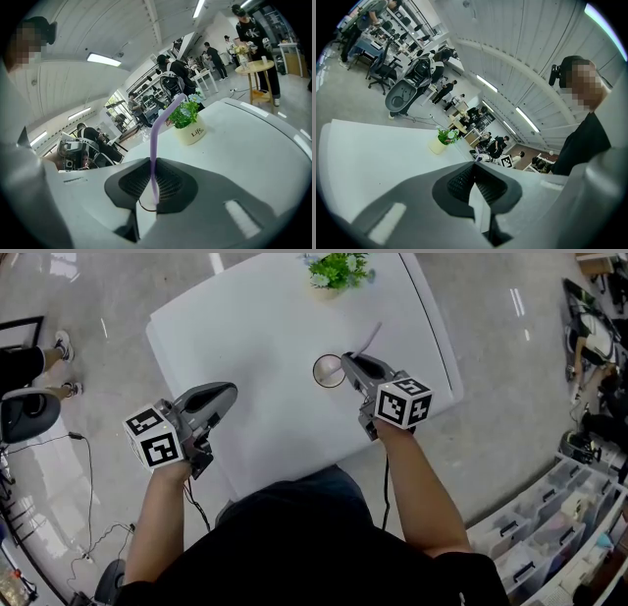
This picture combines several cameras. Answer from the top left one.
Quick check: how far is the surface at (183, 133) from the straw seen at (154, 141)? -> roughly 18.9 cm
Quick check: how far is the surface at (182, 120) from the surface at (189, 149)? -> roughly 11.5 cm
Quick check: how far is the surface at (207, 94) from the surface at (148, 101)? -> roughly 237.5 cm
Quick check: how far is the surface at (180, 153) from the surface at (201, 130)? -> roughly 11.7 cm
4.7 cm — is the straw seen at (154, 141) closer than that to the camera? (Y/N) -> N
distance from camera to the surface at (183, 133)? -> roughly 25.6 cm
